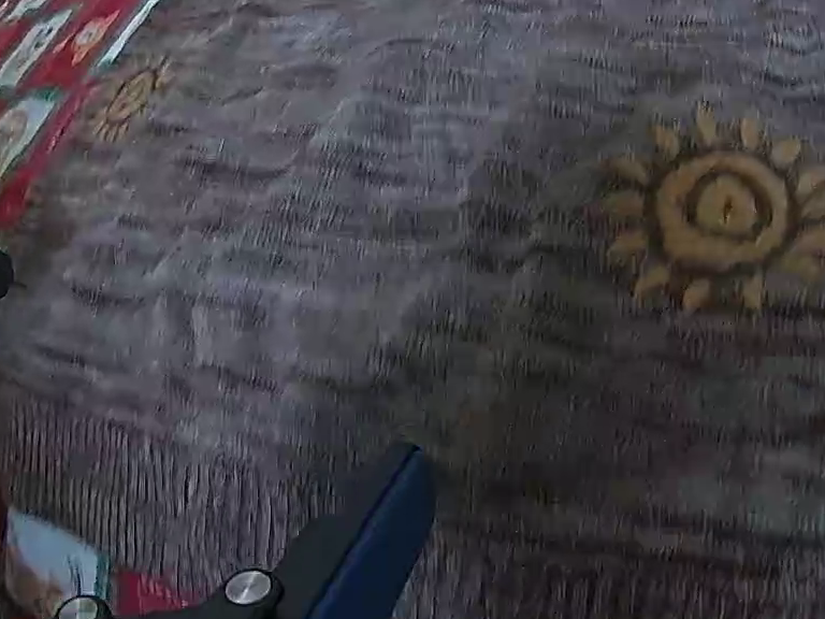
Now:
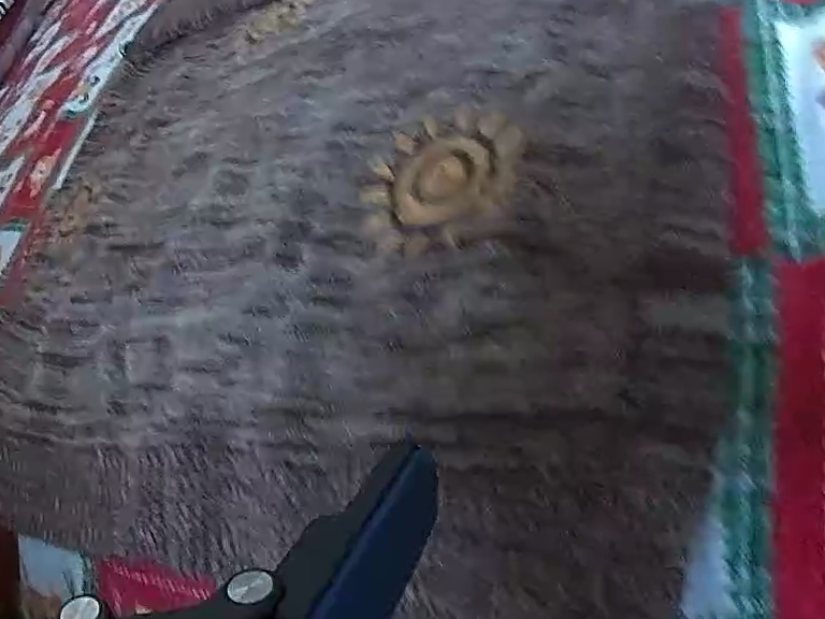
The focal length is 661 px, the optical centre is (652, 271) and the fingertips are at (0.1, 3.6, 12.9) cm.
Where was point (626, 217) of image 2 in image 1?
out of view
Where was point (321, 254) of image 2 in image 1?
[548, 270]
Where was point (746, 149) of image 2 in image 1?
out of view
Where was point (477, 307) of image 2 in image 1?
[790, 401]
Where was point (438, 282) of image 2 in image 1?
[732, 353]
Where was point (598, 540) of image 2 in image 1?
out of view
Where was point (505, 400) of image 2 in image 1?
[818, 524]
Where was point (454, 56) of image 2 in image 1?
[714, 39]
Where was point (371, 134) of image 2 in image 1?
[600, 109]
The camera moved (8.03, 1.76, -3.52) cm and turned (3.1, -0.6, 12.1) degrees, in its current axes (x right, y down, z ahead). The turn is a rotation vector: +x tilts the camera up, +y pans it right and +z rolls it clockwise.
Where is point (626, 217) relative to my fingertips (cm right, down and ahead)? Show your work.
Same point in image 1: out of view, so can't triangulate
Estimated depth ≈ 17.2 cm
Right of the camera = (x − centre x) × depth ÷ focal length = (626 − 652) × 17.2 ÷ 661 = -0.7 cm
Down from the camera = (y − centre y) × depth ÷ focal length = (217 − 271) × 17.2 ÷ 661 = -1.4 cm
Offset = (right, down, depth) − fingertips = (-0.7, -1.4, 17.2) − (0.1, 3.6, 12.9) = (-0.8, -5.0, 4.3) cm
Would closing now pinch that exact spot? no
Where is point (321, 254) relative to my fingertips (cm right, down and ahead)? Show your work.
Same point in image 1: (548, 270)
Lens distortion: too large to triangulate
Estimated depth ≈ 19.1 cm
Right of the camera ≈ -10.5 cm
Down from the camera ≈ -0.5 cm
Offset = (right, down, depth) − fingertips = (-10.5, -0.5, 19.1) − (0.1, 3.6, 12.9) = (-10.6, -4.1, 6.2) cm
Would closing now pinch that exact spot? no
